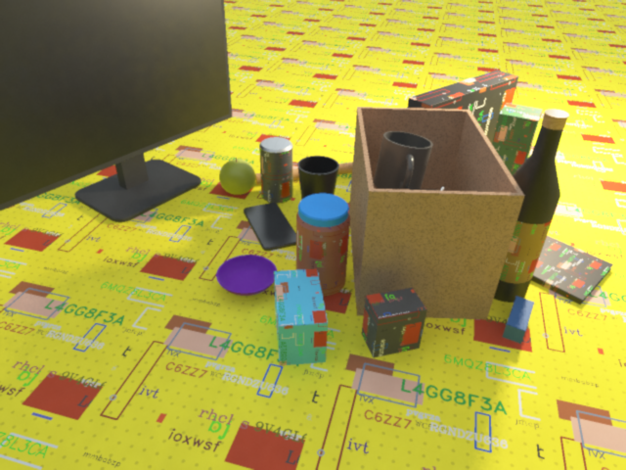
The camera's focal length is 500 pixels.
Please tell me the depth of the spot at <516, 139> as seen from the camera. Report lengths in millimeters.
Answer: Around 959 millimeters.
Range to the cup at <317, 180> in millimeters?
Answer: I'd say 925 millimeters.
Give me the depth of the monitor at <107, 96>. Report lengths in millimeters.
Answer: The depth is 925 millimeters.
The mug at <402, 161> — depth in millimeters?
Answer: Approximately 816 millimeters.
